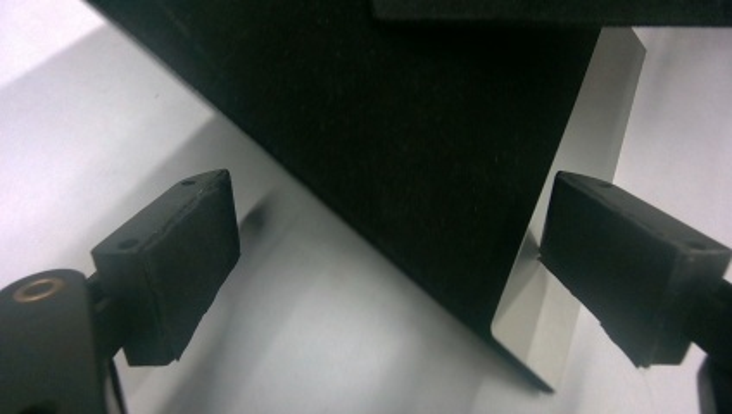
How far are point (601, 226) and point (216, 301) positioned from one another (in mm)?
87

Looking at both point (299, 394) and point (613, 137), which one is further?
point (613, 137)

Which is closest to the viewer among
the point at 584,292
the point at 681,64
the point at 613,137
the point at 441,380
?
the point at 584,292

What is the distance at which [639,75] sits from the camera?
169mm

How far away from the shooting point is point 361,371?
0.304 ft

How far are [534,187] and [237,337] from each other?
0.316 feet

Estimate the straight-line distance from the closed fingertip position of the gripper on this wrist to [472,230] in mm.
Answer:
29

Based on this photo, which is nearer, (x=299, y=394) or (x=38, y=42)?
(x=299, y=394)

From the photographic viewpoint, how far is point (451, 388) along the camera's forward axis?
95 mm

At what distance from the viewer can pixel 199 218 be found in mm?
68

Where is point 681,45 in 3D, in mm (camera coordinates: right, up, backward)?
(159, 82, -188)

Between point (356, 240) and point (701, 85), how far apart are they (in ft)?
0.617

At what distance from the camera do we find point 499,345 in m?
0.101

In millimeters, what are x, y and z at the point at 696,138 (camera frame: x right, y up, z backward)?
(140, 29, -158)

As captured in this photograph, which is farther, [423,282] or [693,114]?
[693,114]

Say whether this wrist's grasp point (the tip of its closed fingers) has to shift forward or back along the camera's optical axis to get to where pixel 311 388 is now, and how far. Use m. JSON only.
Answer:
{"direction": "back", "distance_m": 0.019}

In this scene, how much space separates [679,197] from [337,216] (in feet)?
0.430

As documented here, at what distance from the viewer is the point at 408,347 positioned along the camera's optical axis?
0.319 ft

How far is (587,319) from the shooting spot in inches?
4.38

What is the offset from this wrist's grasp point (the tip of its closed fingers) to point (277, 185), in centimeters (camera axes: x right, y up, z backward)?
(-3.1, 0.2, -0.2)

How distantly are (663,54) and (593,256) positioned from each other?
0.559ft

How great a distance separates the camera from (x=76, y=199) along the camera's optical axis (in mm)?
97

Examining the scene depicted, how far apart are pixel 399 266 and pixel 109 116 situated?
0.095 meters

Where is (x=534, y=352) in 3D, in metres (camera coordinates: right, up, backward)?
(0.046, -0.040, -0.103)

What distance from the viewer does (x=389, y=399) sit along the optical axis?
9.1 centimetres

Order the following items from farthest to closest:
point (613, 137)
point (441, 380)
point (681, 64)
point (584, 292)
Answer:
point (681, 64) > point (613, 137) > point (441, 380) > point (584, 292)

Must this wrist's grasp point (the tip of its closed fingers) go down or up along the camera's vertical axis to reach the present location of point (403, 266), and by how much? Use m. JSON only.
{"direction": "down", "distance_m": 0.021}
